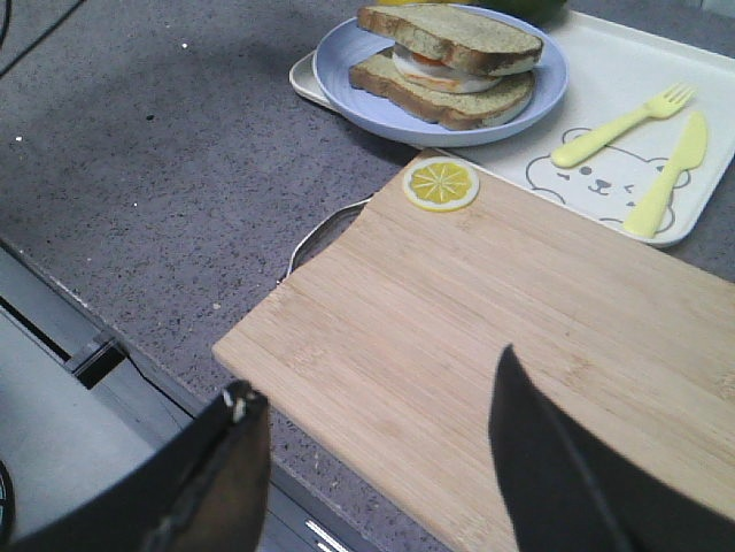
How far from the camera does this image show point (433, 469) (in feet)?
0.991

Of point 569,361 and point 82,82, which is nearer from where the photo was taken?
point 569,361

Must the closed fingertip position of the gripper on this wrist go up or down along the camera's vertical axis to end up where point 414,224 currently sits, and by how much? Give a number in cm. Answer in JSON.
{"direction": "up", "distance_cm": 5.9}

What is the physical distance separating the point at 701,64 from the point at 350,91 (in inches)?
13.09

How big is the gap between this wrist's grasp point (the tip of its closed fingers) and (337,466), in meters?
0.220

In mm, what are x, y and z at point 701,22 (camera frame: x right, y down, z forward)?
(353, -251, 596)

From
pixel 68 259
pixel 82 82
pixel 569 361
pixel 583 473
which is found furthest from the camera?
pixel 82 82

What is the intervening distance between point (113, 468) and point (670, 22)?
129.9 centimetres

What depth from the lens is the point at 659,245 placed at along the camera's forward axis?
39.8 centimetres

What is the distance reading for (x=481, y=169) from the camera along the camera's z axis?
0.449 metres

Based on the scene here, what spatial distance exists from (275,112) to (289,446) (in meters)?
0.322

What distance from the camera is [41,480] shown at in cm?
125.3

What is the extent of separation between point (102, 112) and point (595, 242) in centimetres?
45.3

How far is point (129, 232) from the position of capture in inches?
17.39

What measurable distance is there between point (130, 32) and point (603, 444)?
684 mm

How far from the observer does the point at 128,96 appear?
55.7 cm

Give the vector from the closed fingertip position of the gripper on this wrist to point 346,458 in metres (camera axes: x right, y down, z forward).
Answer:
(-0.013, 0.075, 0.195)

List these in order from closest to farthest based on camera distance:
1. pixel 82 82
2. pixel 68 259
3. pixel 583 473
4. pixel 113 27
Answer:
pixel 583 473
pixel 68 259
pixel 82 82
pixel 113 27

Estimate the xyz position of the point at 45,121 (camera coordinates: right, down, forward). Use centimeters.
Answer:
(-30.0, -13.3, 53.7)

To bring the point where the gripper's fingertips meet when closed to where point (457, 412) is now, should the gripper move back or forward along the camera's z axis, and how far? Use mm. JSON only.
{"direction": "forward", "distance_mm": 204}

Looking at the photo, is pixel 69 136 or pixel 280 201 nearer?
pixel 280 201

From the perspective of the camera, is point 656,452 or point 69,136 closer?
point 656,452

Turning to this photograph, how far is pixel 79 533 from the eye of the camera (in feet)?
0.214

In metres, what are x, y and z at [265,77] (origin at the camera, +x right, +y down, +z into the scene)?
(-0.098, -0.185, 0.567)

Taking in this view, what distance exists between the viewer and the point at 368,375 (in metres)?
0.338

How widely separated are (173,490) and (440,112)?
1.415 ft

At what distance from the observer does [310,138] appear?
0.505 m
